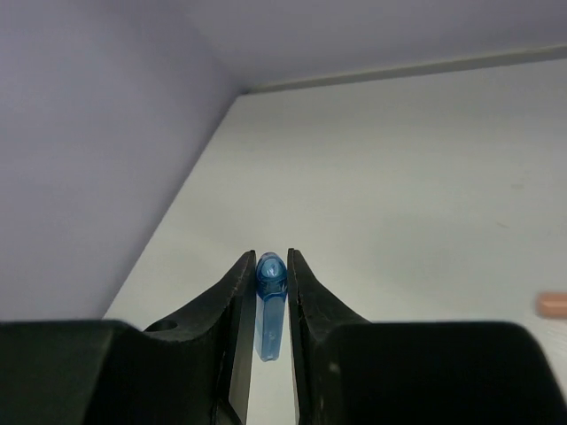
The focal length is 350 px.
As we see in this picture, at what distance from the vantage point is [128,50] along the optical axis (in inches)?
26.66

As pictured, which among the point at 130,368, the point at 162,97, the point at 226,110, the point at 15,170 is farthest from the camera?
the point at 226,110

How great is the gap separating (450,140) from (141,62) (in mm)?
597

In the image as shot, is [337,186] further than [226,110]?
No

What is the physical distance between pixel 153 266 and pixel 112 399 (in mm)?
724

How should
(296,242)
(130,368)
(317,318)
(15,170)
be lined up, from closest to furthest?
(130,368), (317,318), (296,242), (15,170)

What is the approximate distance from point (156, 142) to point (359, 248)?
51.1cm

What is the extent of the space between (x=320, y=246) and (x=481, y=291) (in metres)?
0.211

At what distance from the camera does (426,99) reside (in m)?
0.525

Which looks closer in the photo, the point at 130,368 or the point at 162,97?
the point at 130,368

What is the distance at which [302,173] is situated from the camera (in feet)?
1.964

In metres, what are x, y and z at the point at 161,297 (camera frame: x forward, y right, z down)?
(0.637, -0.226, 0.151)

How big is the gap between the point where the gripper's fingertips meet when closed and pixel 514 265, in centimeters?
30.7

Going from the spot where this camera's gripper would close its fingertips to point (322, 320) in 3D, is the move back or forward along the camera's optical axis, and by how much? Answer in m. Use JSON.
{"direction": "back", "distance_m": 0.071}

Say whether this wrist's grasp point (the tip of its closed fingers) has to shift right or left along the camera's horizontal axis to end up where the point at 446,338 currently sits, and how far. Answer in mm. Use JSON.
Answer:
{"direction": "right", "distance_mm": 21}

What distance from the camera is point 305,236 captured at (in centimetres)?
52.1

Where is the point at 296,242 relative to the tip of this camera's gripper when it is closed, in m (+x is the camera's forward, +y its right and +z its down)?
(0.377, 0.022, 0.021)

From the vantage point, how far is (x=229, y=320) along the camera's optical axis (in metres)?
0.081

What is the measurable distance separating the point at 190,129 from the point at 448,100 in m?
0.541

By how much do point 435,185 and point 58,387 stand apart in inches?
18.32

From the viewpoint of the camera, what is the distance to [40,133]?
60.1 centimetres

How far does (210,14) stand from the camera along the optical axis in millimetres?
739

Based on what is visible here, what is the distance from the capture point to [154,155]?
74.8 cm

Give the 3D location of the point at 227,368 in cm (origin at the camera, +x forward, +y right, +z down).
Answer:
(7.2, -1.2, 3.2)

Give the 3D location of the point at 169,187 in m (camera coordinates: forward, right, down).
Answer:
(0.784, -0.259, -0.062)

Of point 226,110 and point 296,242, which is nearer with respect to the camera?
point 296,242

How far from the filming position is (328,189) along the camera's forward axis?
545 mm
